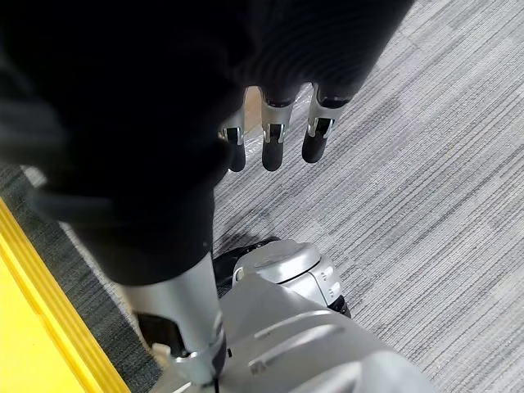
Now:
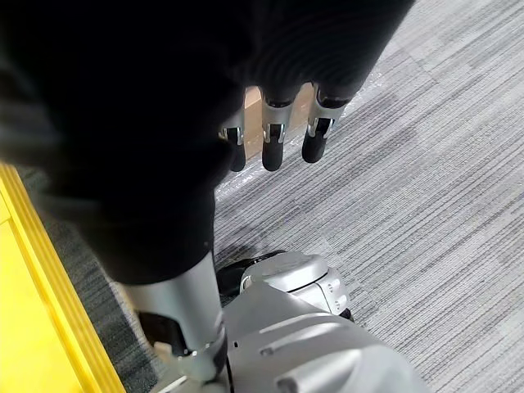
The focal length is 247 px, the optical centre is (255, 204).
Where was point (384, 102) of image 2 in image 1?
hidden
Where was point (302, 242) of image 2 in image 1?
[293, 226]
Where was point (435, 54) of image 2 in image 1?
[416, 17]
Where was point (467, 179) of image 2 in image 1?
[454, 146]
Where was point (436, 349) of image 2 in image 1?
[433, 318]
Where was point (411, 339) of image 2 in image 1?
[407, 311]
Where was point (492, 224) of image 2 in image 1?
[482, 190]
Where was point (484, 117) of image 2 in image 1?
[468, 80]
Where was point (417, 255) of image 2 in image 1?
[409, 227]
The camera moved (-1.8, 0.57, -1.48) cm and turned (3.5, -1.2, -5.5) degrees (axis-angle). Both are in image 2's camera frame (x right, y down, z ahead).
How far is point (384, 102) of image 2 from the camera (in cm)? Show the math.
In image 1: hidden, so can't triangulate
Depth ≈ 61.0 cm
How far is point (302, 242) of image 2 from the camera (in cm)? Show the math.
In image 1: (293, 226)
Lens distortion: small
Corrected for the turn = (293, 226) rotated by (-3.5, 1.2, 5.5) degrees = (296, 245)
Disparity in x = 296 − 302 = -6 px, too small to triangulate
Depth ≈ 54.1 cm
